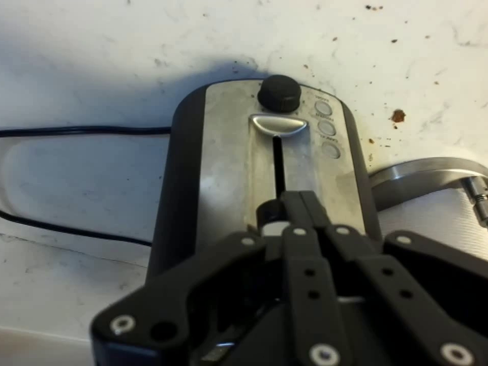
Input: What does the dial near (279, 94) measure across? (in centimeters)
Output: 2.7 cm.
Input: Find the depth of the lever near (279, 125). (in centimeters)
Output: 23.2 cm.
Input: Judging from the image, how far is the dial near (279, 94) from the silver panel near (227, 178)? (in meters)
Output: 0.070 m.
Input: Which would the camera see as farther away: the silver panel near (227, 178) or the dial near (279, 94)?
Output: The dial.
